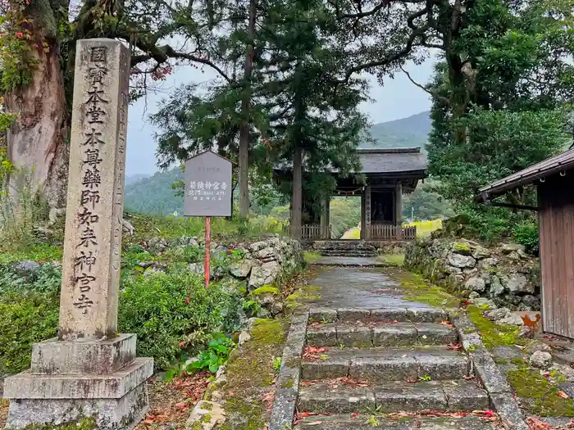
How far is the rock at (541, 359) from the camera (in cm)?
421.1
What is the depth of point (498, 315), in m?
5.51
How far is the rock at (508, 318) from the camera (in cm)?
539.5
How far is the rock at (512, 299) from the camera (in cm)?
723.0
